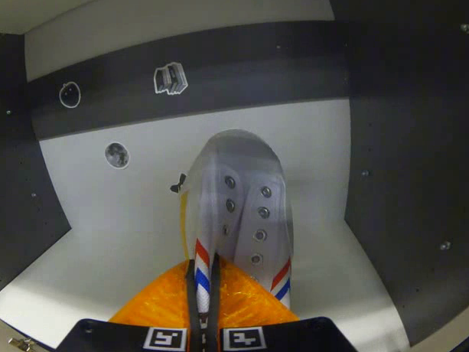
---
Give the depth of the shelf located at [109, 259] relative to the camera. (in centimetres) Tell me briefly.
31.2 centimeters.
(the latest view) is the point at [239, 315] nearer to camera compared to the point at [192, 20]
Yep
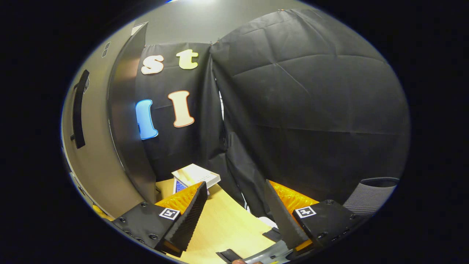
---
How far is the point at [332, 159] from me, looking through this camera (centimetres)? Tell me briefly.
That's 35.7 centimeters.
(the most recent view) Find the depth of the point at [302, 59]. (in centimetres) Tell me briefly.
It's roughly 34.2 centimeters from the lens.
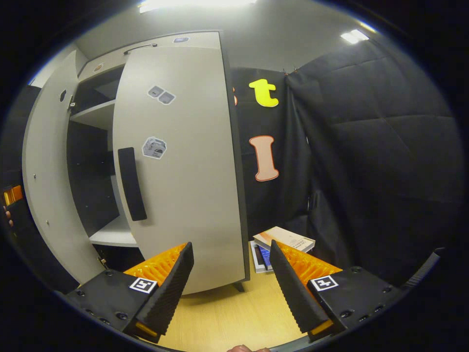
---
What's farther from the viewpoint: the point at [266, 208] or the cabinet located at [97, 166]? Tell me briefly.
The point at [266, 208] is farther.
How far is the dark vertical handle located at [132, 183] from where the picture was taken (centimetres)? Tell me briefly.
The dark vertical handle located at [132, 183] sits about 24.0 centimeters away.
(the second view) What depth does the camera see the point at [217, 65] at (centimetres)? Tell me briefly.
About 82.2 centimeters from the camera.
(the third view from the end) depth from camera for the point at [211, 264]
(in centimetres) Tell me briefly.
Approximately 12.9 centimeters.
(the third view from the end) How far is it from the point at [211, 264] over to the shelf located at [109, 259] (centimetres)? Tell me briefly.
approx 26.5 centimeters
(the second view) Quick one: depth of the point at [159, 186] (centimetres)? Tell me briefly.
Depth: 60.2 centimeters.
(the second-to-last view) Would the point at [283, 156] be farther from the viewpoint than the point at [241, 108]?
Nope
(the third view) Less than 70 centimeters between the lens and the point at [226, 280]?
Yep
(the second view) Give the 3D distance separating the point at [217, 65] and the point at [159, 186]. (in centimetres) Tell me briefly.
About 114.6 centimeters apart.
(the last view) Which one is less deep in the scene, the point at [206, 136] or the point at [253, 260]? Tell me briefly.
Closer: the point at [206, 136]
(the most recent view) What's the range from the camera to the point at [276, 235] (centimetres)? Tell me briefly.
Its depth is about 70.2 centimeters.
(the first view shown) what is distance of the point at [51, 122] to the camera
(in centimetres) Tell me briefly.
It's about 29.7 centimeters away.
